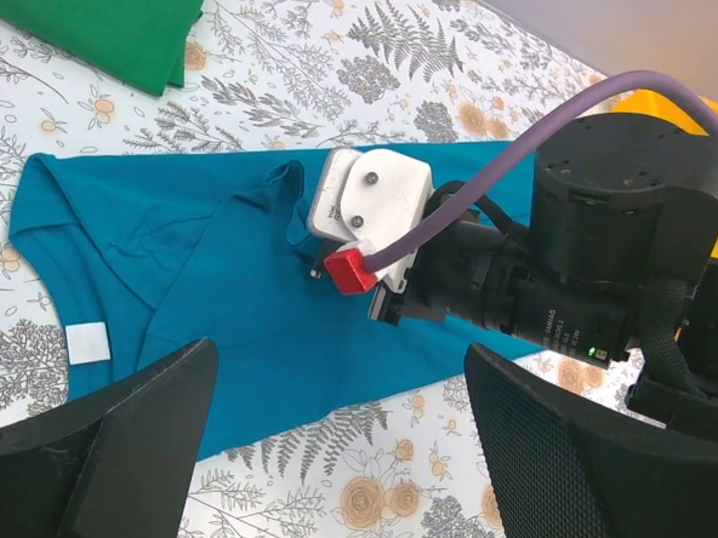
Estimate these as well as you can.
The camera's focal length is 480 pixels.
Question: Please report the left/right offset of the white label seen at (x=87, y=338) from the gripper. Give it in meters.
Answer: Left: 0.165 m

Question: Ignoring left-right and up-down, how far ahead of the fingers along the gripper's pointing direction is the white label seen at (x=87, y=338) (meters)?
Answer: About 0.093 m

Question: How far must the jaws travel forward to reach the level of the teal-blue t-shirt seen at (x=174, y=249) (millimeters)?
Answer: About 167 mm

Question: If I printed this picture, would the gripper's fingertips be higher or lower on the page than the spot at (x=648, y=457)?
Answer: Higher

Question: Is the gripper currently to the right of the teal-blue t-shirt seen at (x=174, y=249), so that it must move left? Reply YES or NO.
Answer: YES

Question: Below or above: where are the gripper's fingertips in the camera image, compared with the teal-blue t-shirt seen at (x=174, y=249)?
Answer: Below

